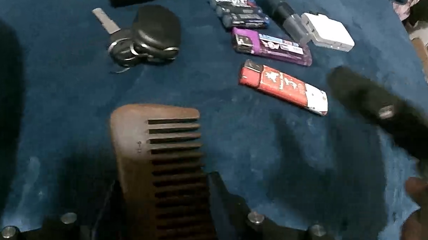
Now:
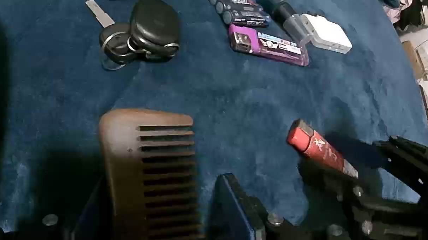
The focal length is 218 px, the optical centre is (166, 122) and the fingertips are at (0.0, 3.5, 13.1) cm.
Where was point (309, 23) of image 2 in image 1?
[309, 22]
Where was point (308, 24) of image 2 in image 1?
[308, 24]
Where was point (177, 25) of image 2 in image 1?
[178, 29]
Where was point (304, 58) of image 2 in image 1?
[306, 58]
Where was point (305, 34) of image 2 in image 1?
[304, 33]
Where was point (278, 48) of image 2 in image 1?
[280, 49]
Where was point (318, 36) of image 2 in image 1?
[319, 35]
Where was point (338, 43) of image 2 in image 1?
[339, 42]
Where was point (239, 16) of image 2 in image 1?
[238, 18]
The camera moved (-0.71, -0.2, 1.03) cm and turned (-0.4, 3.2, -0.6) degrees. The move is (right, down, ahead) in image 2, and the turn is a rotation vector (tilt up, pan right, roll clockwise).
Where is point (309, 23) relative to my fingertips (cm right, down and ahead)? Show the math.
Same point in image 1: (309, 22)
Lens distortion: too large to triangulate
Estimated depth: about 17.5 cm
Right of the camera: about 15.0 cm
Down from the camera: about -10.5 cm
Offset = (right, down, depth) - fingertips = (15.0, -10.5, 17.5) - (0.0, 3.5, 13.1) = (15.0, -14.0, 4.4) cm
Between the fingers? no
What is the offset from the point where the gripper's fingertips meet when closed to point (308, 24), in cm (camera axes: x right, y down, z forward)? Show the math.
Same point in image 1: (308, 24)
Lens distortion: too large to triangulate
Estimated depth: about 17.7 cm
Right of the camera: about 15.0 cm
Down from the camera: about -10.3 cm
Offset = (right, down, depth) - fingertips = (15.0, -10.3, 17.7) - (0.0, 3.5, 13.1) = (15.0, -13.8, 4.6) cm
Between the fingers? no
